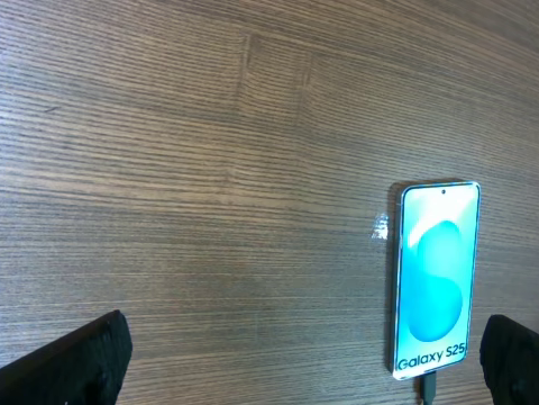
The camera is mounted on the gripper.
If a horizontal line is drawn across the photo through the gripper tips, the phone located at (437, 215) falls above it.
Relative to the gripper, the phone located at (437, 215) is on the right.
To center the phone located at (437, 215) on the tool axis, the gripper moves 4 inches to the right and 2 inches down.
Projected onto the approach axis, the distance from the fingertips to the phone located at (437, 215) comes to 6 inches.
